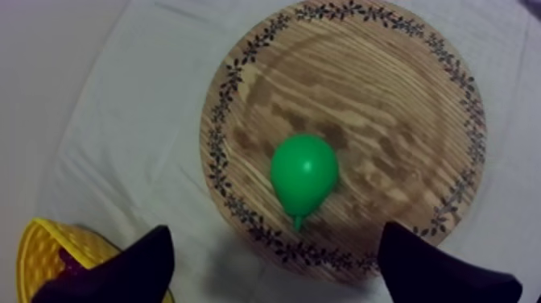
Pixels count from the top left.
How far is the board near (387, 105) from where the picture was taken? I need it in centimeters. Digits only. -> 33.4
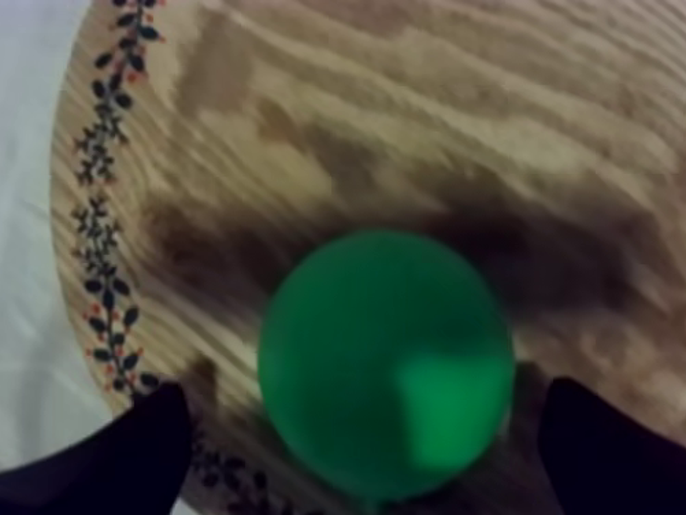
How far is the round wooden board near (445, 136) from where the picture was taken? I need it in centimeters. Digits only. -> 17.0
